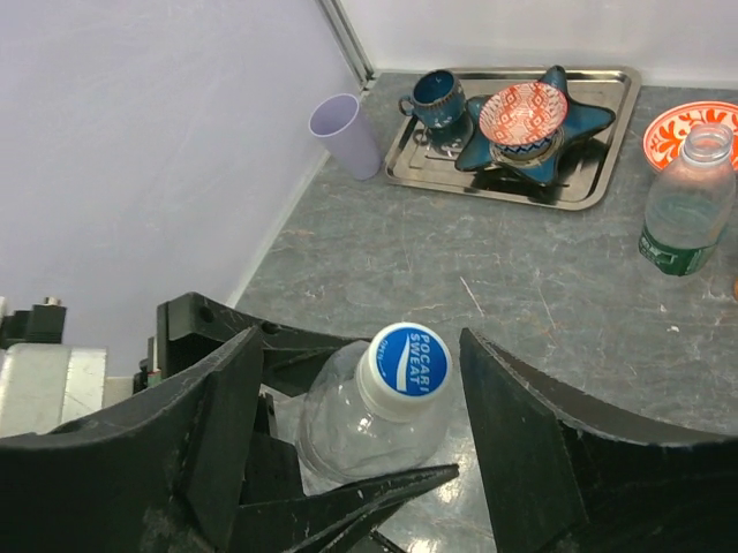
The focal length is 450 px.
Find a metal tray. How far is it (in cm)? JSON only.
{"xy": [419, 166], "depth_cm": 74.7}
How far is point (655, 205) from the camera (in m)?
0.415
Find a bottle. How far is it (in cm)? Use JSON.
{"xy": [377, 406], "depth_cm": 16.0}
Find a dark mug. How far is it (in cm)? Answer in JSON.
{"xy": [436, 100], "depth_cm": 71.3}
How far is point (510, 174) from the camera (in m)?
0.663
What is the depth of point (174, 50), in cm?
64.2
